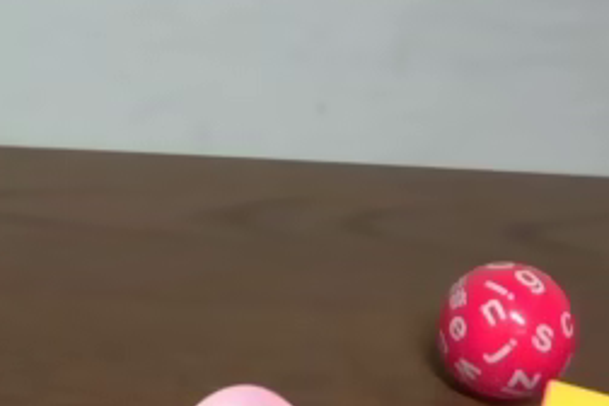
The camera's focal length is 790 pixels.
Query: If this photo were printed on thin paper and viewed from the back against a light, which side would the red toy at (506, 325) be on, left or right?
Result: Left.
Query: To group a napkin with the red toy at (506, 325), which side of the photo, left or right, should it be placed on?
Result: Right.
